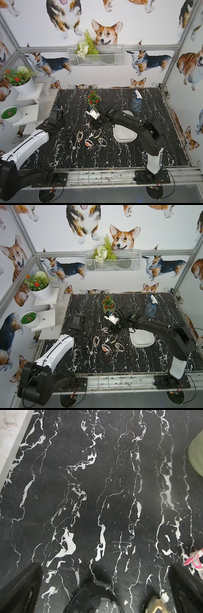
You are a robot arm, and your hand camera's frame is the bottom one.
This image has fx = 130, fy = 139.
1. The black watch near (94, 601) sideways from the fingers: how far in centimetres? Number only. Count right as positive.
-1.3
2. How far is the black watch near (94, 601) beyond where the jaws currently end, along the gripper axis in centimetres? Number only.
2.3
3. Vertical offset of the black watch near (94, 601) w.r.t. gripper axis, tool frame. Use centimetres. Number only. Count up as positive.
-8.4
